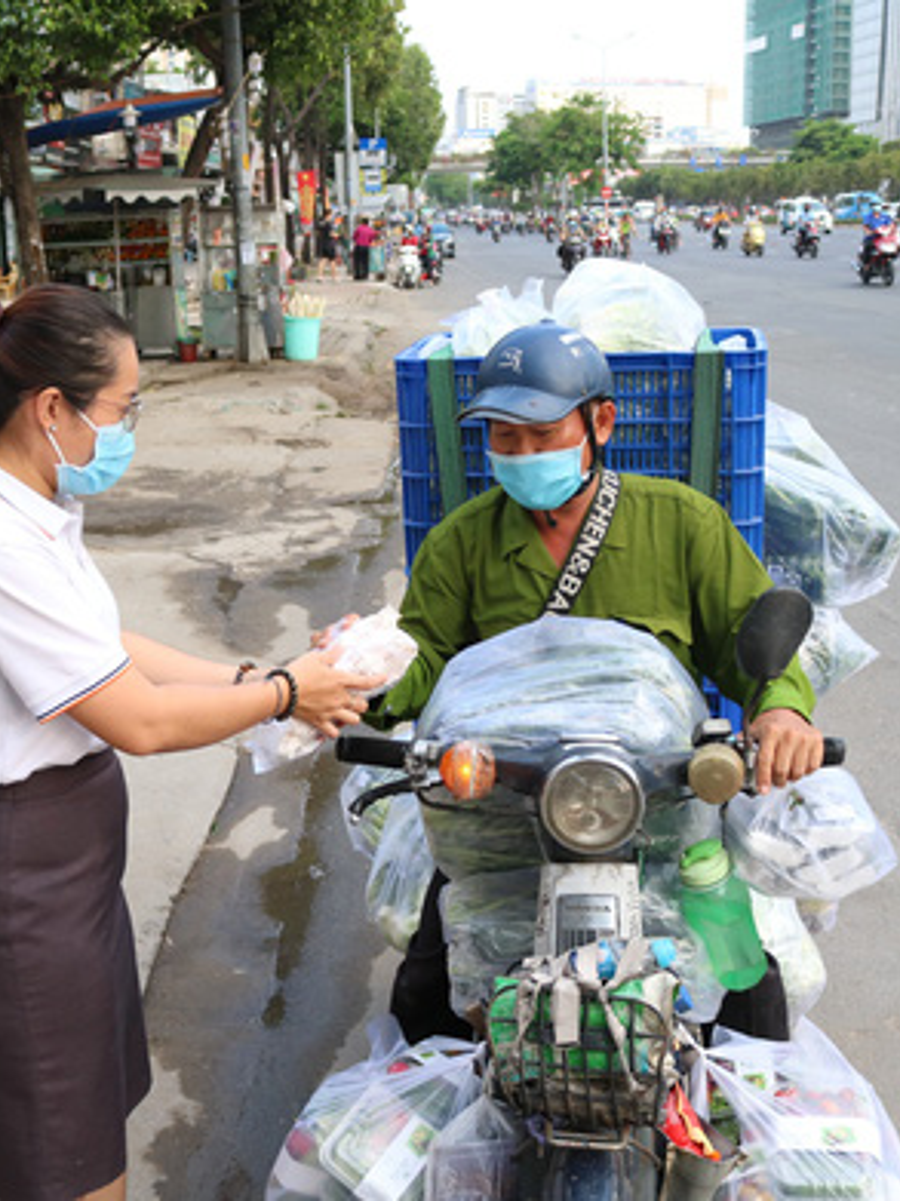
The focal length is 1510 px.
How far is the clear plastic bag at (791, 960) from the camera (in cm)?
295.5
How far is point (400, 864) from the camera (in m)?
3.191
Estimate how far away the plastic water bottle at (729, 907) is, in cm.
229.9
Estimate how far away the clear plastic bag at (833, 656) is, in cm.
353.1
